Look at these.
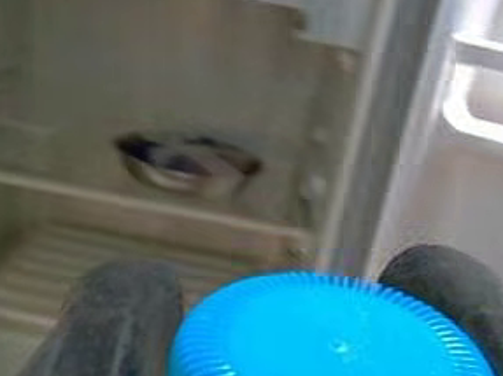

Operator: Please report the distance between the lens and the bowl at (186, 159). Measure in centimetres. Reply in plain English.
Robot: Depth: 77.8 centimeters.
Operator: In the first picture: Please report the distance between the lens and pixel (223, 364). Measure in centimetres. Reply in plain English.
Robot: Roughly 6.5 centimeters from the viewpoint.
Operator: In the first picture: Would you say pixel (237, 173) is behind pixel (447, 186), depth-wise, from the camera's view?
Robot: yep
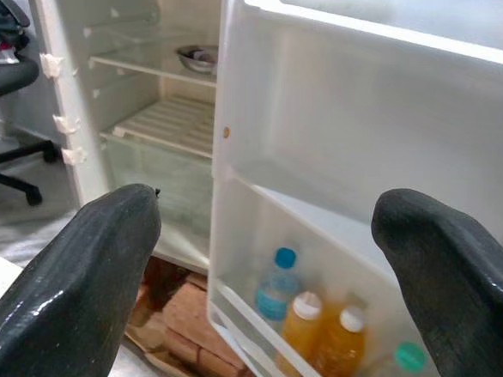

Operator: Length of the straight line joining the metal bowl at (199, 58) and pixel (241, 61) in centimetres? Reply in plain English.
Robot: I'd say 36.0 centimeters.
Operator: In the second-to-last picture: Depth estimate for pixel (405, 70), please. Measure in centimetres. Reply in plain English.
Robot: I'd estimate 53.5 centimeters.
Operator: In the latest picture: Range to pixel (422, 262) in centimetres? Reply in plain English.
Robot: It's 8.0 centimeters away.
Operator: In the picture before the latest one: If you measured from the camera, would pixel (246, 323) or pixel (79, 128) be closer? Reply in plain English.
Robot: Pixel (246, 323).
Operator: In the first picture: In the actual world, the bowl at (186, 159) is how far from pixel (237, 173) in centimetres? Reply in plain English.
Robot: roughly 6.1 centimeters
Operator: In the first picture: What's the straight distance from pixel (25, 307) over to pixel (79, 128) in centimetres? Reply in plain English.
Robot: Around 21.2 centimeters.
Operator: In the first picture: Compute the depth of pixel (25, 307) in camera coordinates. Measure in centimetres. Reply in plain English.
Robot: Somewhere near 78.5 centimeters.
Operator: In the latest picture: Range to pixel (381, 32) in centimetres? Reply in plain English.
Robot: Close to 27.4 centimeters.
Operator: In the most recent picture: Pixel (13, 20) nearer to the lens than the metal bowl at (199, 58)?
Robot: nope
